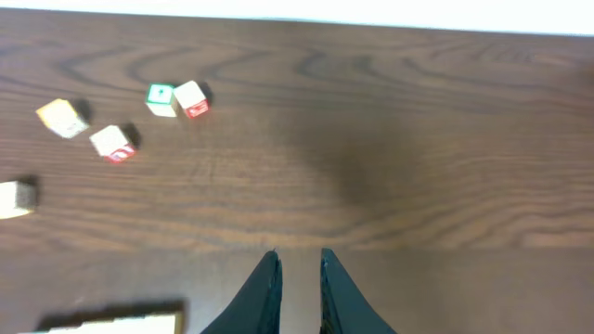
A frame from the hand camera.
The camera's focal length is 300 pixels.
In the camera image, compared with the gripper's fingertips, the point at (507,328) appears lower.
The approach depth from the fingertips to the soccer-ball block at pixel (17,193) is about 8.3 inches.
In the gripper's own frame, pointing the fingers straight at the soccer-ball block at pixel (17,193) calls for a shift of 12.1 inches left and 3.7 inches down.
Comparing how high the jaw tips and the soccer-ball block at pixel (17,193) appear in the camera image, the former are lower.
